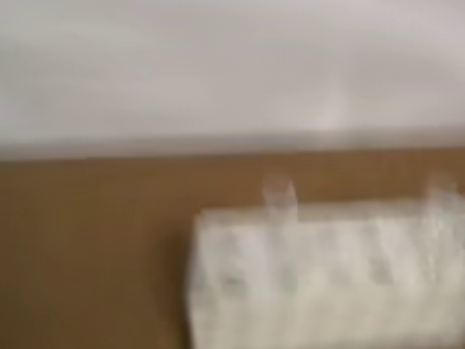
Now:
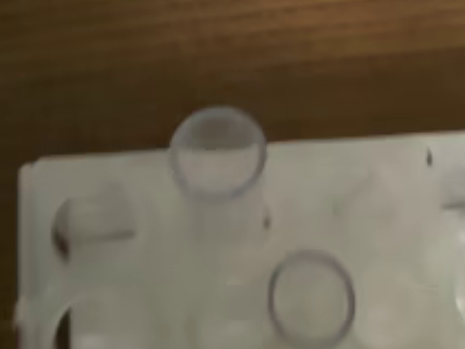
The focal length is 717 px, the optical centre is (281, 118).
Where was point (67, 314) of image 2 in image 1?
[219, 280]
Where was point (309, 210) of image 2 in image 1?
[312, 240]
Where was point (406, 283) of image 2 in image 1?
[354, 266]
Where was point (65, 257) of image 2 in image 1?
[216, 260]
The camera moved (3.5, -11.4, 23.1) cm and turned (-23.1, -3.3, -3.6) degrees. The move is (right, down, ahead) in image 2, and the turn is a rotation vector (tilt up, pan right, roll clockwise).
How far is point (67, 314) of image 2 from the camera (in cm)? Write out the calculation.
In image 1: (219, 280)
Lens distortion: small
Corrected for the turn = (219, 280) rotated by (23.1, 3.3, 3.6) degrees = (260, -16)
Disparity in y = -16 - 314 = -330 px
Pixels from centre = -16 - 118 = -134 px
Depth = (focal length * move down - pixels from centre * move ahead) / disparity = (717 * (-11.4) - (-134) * 23.1) / (-330) = (-8173.8 - (-3095.4)) / (-330) = -5078.4 / (-330) = 15.4 cm
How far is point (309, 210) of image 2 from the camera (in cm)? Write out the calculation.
In image 1: (312, 240)
Lens distortion: small
Corrected for the turn = (312, 240) rotated by (23.1, 3.3, 3.6) degrees = (356, -50)
Disparity in y = -50 - 210 = -260 px
Pixels from centre = -50 - 118 = -168 px
Depth = (focal length * move down - pixels from centre * move ahead) / disparity = (717 * (-11.4) - (-168) * 23.1) / (-260) = (-8173.8 - (-3880.8)) / (-260) = -4293 / (-260) = 16.5 cm
